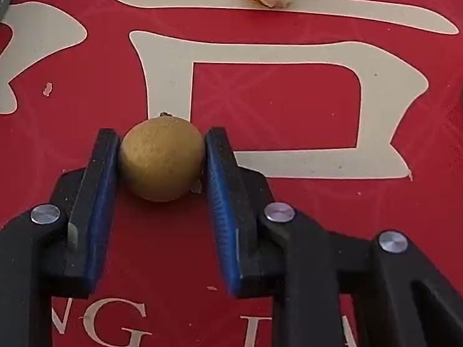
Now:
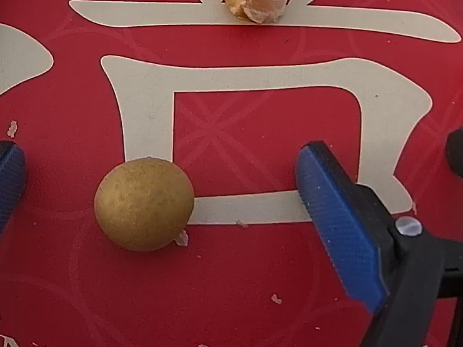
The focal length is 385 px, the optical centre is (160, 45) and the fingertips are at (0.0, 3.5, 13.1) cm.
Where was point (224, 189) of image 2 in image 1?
[236, 145]
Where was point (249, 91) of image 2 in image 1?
[260, 64]
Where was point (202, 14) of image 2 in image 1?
out of view
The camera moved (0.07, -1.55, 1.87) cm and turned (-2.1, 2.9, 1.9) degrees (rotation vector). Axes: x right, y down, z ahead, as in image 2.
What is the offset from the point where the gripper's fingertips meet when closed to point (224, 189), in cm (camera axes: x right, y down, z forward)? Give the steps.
In image 1: (236, 145)
Lens distortion: noticeable, but triangulation still works here
Corrected for the turn = (236, 145) rotated by (2.1, -2.9, -1.9) degrees = (218, 127)
Disparity in y = 127 - 189 = -62 px
Pixels from centre = 127 - 45 = 82 px
Depth = (focal length * move down - pixels from centre * move ahead) / disparity = (385 * (-1.55) - 82 * 1.87) / (-62) = (-596.75 - 153.34) / (-62) = -750.09 / (-62) = 12.1 cm
Right of the camera: about 2.2 cm
Down from the camera: about 4.8 cm
Offset = (right, down, depth) - fingertips = (2.2, 4.8, 12.1) - (0.0, 3.5, 13.1) = (2.2, 1.3, -1.0) cm
Between the fingers? maybe
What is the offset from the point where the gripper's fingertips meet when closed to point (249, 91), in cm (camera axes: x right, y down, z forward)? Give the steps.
In image 1: (260, 64)
Lens distortion: small
Corrected for the turn = (260, 64) rotated by (2.1, -2.9, -1.9) degrees = (240, 47)
Disparity in y = 47 - 91 = -44 px
Pixels from centre = 47 - 45 = 2 px
Depth = (focal length * move down - pixels from centre * move ahead) / disparity = (385 * (-1.55) - 2 * 1.87) / (-44) = (-596.75 - 3.74) / (-44) = -600.49 / (-44) = 13.6 cm
Right of the camera = (x - centre x) * depth / focal length = (249 - 160) * 13.6 / 385 = 3.1 cm
Down from the camera = (y - centre y) * depth / focal length = (91 - 45) * 13.6 / 385 = 1.6 cm
Offset = (right, down, depth) - fingertips = (3.1, 1.6, 13.6) - (0.0, 3.5, 13.1) = (3.1, -1.9, 0.5) cm
Between the fingers? maybe
